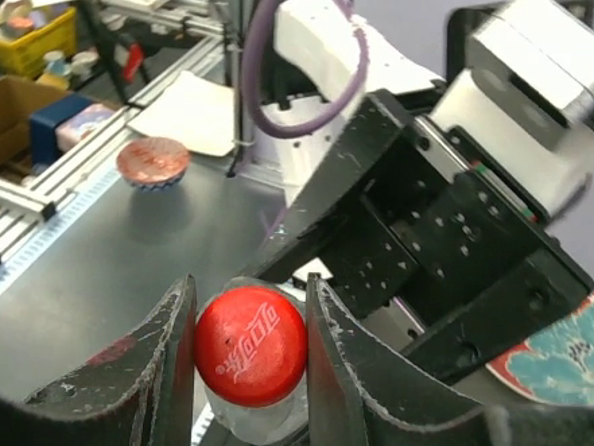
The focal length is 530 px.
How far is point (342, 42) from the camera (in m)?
0.41
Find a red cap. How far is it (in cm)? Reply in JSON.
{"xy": [249, 333], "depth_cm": 10.4}
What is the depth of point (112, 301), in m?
0.73
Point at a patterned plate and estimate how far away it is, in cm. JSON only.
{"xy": [582, 363], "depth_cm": 66.7}
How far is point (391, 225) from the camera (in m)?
0.23
